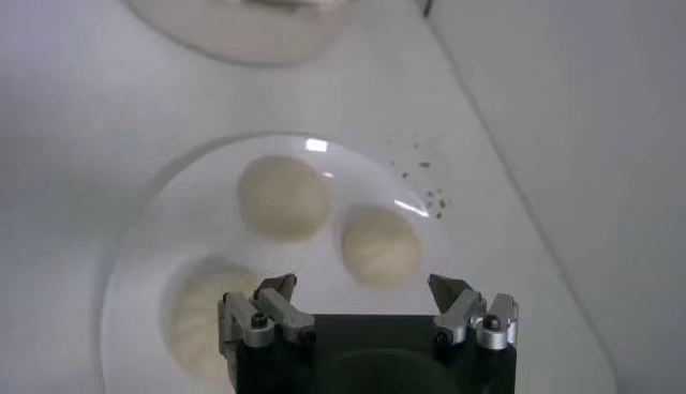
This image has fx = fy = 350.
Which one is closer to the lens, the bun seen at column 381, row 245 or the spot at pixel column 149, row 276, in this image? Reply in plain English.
Of the spot at pixel column 149, row 276 and the bun seen at column 381, row 245, the one nearer the lens is the spot at pixel column 149, row 276.
